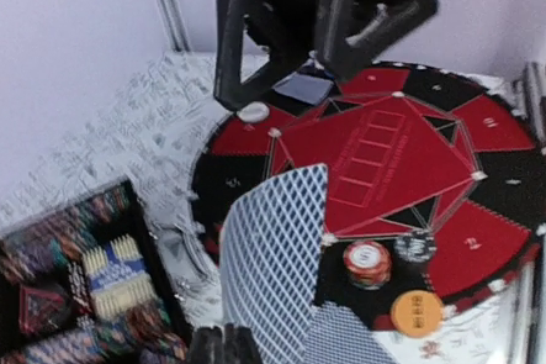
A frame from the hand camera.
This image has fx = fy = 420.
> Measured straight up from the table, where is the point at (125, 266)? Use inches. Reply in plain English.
Its height is 1.1 in.
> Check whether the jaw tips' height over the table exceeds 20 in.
No
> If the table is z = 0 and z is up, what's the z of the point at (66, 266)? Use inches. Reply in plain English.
Its height is 0.7 in.
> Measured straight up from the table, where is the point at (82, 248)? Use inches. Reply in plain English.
Its height is 1.2 in.
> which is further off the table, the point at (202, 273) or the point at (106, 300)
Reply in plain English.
The point at (106, 300) is higher.
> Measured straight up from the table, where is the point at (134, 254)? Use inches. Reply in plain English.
It's 1.1 in up.
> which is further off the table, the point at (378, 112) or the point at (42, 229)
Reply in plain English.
It's the point at (42, 229).
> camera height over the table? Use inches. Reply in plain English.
It's 14.5 in up.
